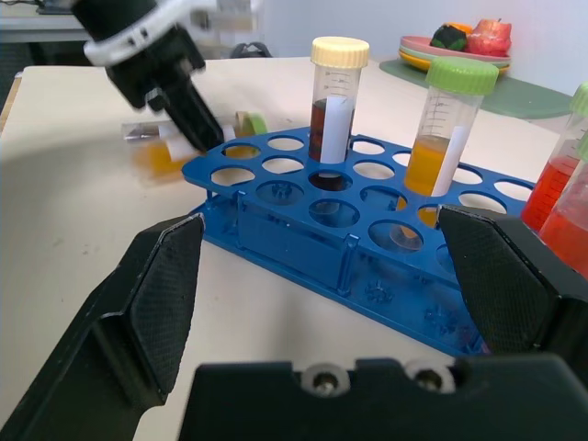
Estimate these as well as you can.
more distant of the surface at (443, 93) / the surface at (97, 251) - the surface at (97, 251)
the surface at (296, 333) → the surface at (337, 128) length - 133 mm
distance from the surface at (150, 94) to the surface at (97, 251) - 109 mm
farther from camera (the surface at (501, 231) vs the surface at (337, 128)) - the surface at (337, 128)
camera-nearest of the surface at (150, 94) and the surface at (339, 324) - the surface at (339, 324)
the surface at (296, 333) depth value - 187 mm
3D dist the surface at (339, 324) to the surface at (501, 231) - 131 mm
